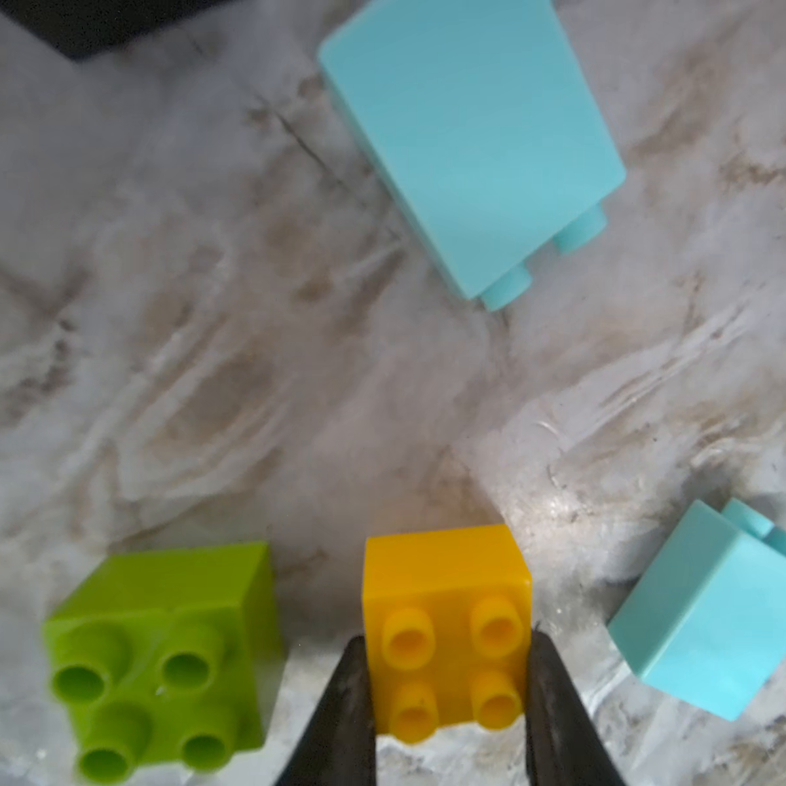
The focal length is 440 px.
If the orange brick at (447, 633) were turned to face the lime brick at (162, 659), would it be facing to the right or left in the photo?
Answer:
Left.
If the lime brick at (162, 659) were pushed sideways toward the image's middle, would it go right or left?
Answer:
Right.
